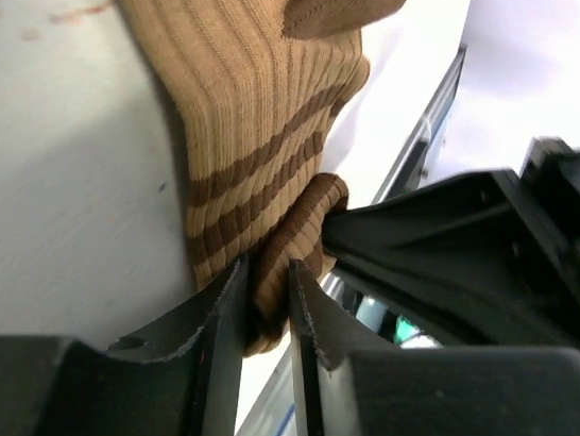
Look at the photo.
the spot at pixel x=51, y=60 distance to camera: 68 mm.
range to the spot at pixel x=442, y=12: 342 mm.
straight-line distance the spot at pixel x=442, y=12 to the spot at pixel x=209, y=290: 332 mm.
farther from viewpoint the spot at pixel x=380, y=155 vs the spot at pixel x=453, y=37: The spot at pixel x=453, y=37.
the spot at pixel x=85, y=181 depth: 83 mm.
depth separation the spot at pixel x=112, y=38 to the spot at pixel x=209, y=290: 37 mm.
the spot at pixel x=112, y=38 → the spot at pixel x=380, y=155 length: 256 mm.
